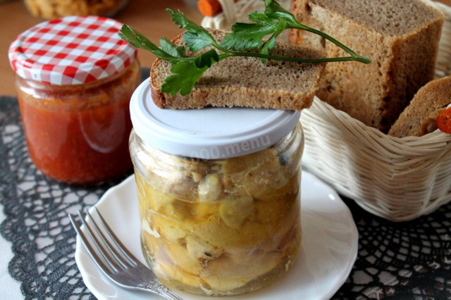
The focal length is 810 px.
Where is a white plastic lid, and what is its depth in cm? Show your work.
Pixel: (208, 128)
Edge pixels: (132, 122), (287, 134)
Apparent size = √((287 - 132)² + (134 - 122)²) = 155 px
Real size ≈ 7.9 cm
Depth = focal length × real size / apparent size = 810 × 7.9 / 155 = 41.3 cm
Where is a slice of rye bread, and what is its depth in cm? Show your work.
Pixel: (246, 81)
Edge pixels: (151, 86), (322, 74)
Apparent size = √((322 - 151)² + (86 - 74)²) = 171 px
Real size ≈ 9.1 cm
Depth = focal length × real size / apparent size = 810 × 9.1 / 171 = 43.1 cm
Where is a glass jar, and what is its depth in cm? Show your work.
Pixel: (216, 194)
Edge pixels: (146, 82), (248, 291)
Apparent size = √((248 - 146)² + (291 - 82)²) = 233 px
Real size ≈ 12.3 cm
Depth = focal length × real size / apparent size = 810 × 12.3 / 233 = 42.8 cm
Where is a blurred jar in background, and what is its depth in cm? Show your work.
Pixel: (76, 96)
Edge pixels: (68, 17), (86, 182)
Apparent size = √((86 - 68)² + (182 - 17)²) = 166 px
Real size ≈ 11.2 cm
Depth = focal length × real size / apparent size = 810 × 11.2 / 166 = 54.7 cm
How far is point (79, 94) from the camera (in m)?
0.532
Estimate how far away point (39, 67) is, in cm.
51.7
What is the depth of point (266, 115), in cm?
41.9
